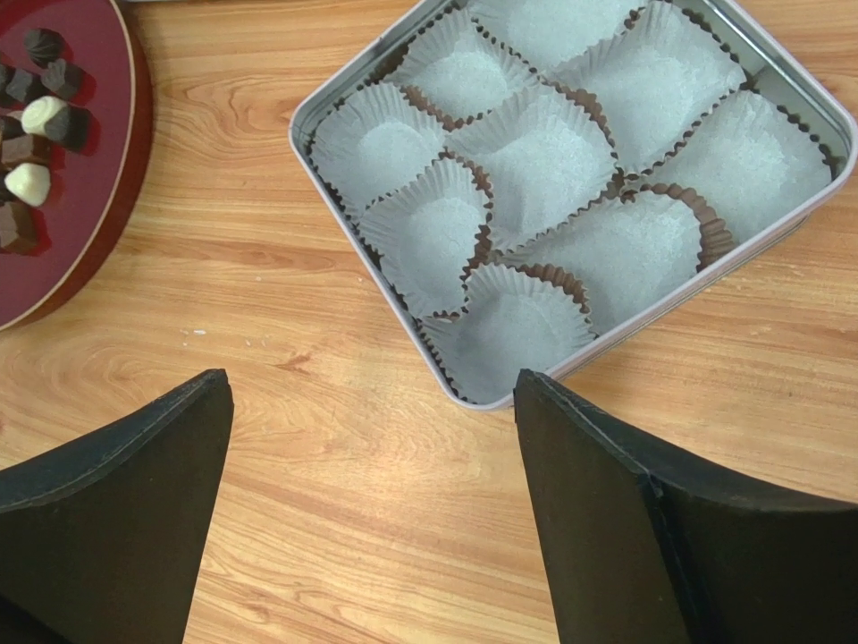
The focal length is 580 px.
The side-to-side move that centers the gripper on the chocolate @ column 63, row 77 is 230mm left.
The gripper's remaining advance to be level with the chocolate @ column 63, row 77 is 328mm.
